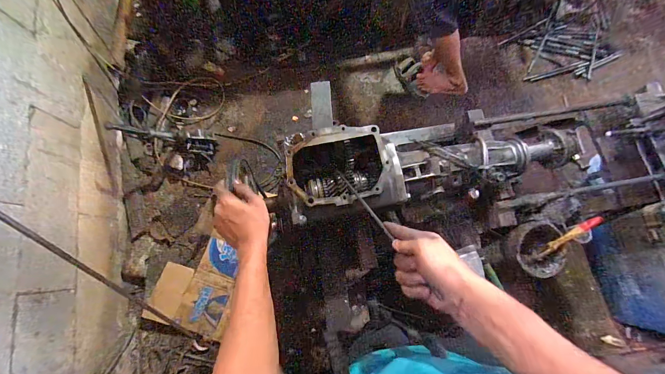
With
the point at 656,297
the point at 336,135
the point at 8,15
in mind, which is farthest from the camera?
the point at 656,297

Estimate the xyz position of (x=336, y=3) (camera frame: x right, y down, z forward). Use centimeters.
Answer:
(1.8, -92.8, 150.9)

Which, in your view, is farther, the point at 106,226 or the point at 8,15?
the point at 106,226

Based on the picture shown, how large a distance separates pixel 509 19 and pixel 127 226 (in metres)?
2.086

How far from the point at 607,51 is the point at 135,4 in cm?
249.6

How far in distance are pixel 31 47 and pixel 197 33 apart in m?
0.734

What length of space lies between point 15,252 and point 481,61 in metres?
2.064

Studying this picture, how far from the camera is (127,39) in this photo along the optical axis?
1462 mm

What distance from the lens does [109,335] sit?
1.093 m

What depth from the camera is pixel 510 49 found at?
1.603 meters

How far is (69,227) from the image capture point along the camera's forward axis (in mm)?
1022

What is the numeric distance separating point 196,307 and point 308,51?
4.437ft

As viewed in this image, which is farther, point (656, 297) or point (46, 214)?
point (656, 297)

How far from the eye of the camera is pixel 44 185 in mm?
947

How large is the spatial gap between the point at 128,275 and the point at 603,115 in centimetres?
169.7

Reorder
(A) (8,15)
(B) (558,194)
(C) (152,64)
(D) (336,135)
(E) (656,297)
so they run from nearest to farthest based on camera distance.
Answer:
1. (D) (336,135)
2. (B) (558,194)
3. (A) (8,15)
4. (E) (656,297)
5. (C) (152,64)

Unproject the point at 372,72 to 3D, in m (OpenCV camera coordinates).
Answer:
(0.212, -0.605, 1.584)

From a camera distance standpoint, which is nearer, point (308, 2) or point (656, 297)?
point (656, 297)

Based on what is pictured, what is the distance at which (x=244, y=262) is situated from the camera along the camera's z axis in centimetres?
46.6

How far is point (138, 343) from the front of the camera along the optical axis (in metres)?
1.192

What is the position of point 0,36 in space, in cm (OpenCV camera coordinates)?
(-99.6, -45.3, 89.6)

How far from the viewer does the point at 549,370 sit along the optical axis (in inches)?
10.84

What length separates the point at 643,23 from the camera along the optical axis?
1.812 m
